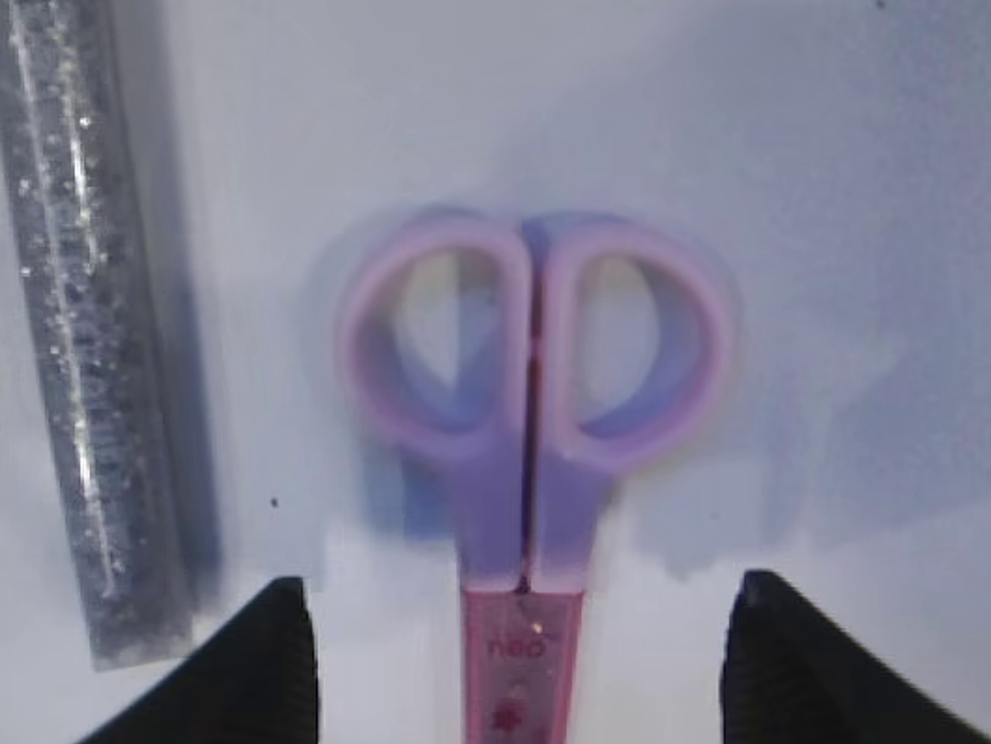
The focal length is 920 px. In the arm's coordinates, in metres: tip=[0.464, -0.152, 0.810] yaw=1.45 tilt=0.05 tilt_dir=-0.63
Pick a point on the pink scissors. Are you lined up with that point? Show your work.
Pink scissors: at (528, 472)
Where the gripper would land: (517, 543)
Offset right in the picture: about 0.002 m
Offset up in the picture: about 0.009 m
Picture right, in the arm's axes = (cos(yaw), sin(yaw)) = (cos(1.45), sin(1.45)) = (0.121, 0.993)
Picture up, in the arm's axes = (-sin(yaw), cos(yaw)) = (-0.993, 0.121)
Move = offset right * picture right + offset up * picture up = 0.002 * (0.121, 0.993) + 0.009 * (-0.993, 0.121) = (-0.009, 0.003) m
Goal = tip + move = (0.464, -0.152) + (-0.009, 0.003) = (0.455, -0.149) m
Length of the move = sqrt((-0.009)^2 + 0.003^2) = 0.009 m
Lined up (within 0.02 m)? 0.009 < 0.02, so yes
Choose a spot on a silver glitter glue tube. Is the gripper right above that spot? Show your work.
Silver glitter glue tube: at (49, 42)
Where the gripper would land: (517, 543)
Offset right in the picture: about -0.053 m
Offset up in the picture: about 0.067 m
Picture right, in the arm's axes = (cos(yaw), sin(yaw)) = (cos(1.45), sin(1.45)) = (0.121, 0.993)
Picture up, in the arm's axes = (-sin(yaw), cos(yaw)) = (-0.993, 0.121)
Move = offset right * picture right + offset up * picture up = -0.053 * (0.121, 0.993) + 0.067 * (-0.993, 0.121) = (-0.073, -0.045) m
Goal = tip + move = (0.464, -0.152) + (-0.073, -0.045) = (0.391, -0.197) m
Length of the move = sqrt((-0.073)^2 + (-0.045)^2) = 0.086 m
Lined up (within 0.02 m)? 0.086 >= 0.02, so no
